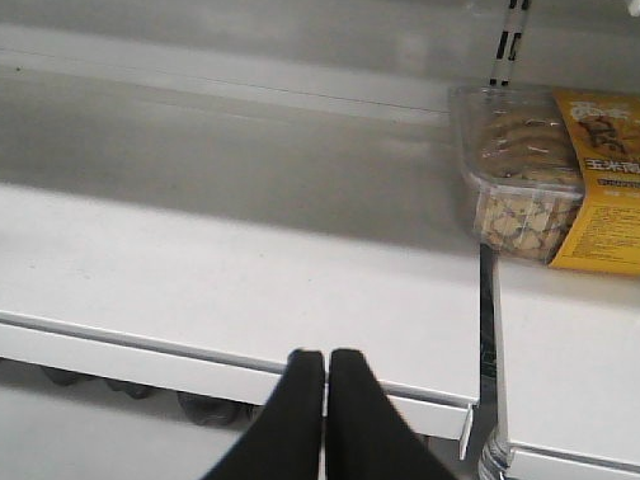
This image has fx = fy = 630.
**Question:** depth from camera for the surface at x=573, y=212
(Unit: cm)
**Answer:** 45.5 cm.

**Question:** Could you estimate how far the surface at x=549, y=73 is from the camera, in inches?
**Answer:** 24.5 in.

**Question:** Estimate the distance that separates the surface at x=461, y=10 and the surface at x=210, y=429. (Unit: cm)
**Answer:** 50.1 cm.

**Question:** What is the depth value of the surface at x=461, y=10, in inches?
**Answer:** 23.6 in.

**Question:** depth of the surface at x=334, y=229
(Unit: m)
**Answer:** 0.536 m.

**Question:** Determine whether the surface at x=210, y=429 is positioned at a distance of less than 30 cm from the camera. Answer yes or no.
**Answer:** No.

